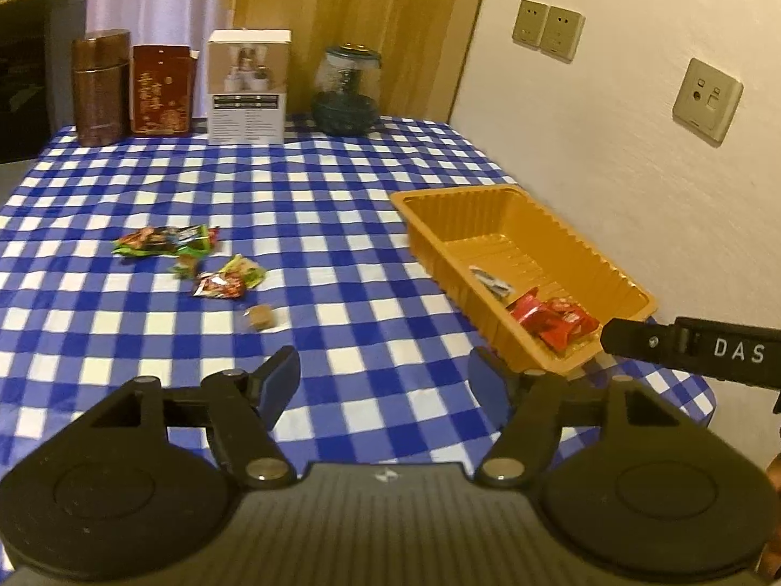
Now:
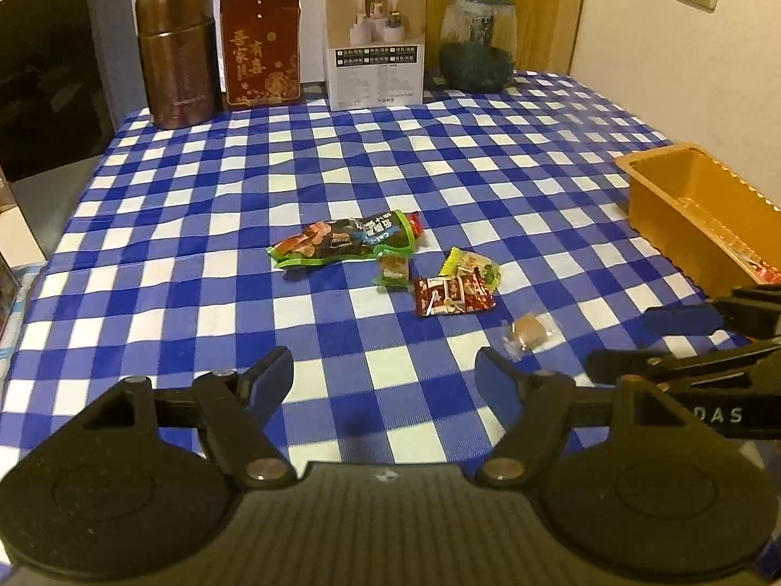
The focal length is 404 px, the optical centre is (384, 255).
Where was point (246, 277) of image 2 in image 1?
[98, 263]
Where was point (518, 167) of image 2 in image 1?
[332, 200]
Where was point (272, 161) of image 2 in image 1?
[146, 181]
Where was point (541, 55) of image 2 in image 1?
[420, 103]
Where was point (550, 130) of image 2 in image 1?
[386, 171]
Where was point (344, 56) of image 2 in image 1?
[219, 100]
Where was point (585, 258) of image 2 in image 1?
[346, 273]
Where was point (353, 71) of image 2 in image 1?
[226, 113]
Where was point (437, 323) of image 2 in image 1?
[201, 301]
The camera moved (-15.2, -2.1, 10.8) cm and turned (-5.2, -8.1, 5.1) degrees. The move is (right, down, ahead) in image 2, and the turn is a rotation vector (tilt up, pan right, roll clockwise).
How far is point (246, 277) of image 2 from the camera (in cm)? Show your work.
Match in image 1: (98, 263)
Lens distortion: too large to triangulate
Depth: about 28.5 cm
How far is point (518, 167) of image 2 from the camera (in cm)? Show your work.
Match in image 1: (332, 200)
Lens distortion: too large to triangulate
Depth: about 42.4 cm
